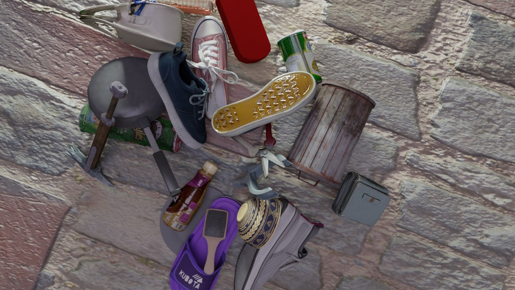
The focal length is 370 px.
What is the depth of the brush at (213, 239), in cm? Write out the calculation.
Edge pixels: (218, 209), (209, 274)
Real size across the view ≈ 14.0 cm
Size in the image = √((218 - 209)² + (274 - 209)²) = 66 px
Depth = focal length × real size / size in the image = 370 × 14.0 / 66 = 78.5 cm
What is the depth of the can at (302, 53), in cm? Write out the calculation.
Edge pixels: (298, 29), (317, 83)
Real size across the view ≈ 12.6 cm
Size in the image = √((317 - 298)² + (83 - 29)²) = 57 px
Depth = focal length × real size / size in the image = 370 × 12.6 / 57 = 81.8 cm
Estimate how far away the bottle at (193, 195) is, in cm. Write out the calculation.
Edge pixels: (213, 162), (170, 227)
Real size across the view ≈ 17.4 cm
Size in the image = √((213 - 170)² + (227 - 162)²) = 78 px
Depth = focal length × real size / size in the image = 370 × 17.4 / 78 = 82.5 cm
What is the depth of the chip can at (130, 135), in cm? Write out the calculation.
Edge pixels: (78, 116), (180, 139)
Real size across the view ≈ 23.4 cm
Size in the image = √((180 - 78)² + (139 - 116)²) = 105 px
Depth = focal length × real size / size in the image = 370 × 23.4 / 105 = 82.5 cm
